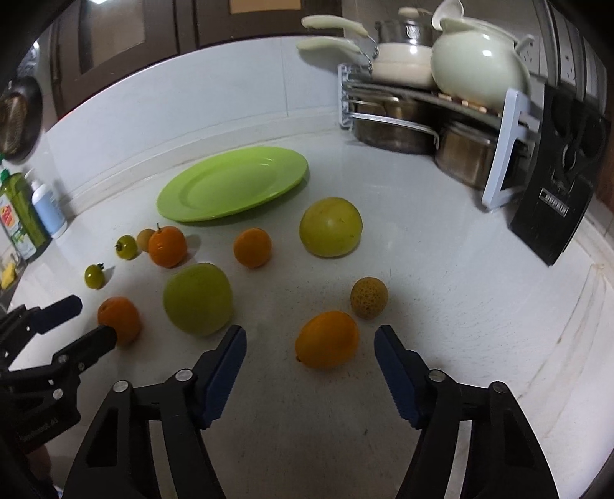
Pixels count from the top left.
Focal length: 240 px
[INFO] estimated depth of the kumquat near (327, 339): 12 cm
[INFO] the spot at pixel (473, 172) compared to the spot at pixel (212, 91), nearer: the spot at pixel (473, 172)
[INFO] camera range to the spot at pixel (394, 430): 10 cm
[INFO] the spot at pixel (239, 292) observed depth: 18 cm
[INFO] which farther the spot at pixel (259, 321) vs the spot at pixel (163, 174): the spot at pixel (163, 174)
[INFO] the kumquat near (327, 339) distance from the spot at pixel (473, 172): 34 cm
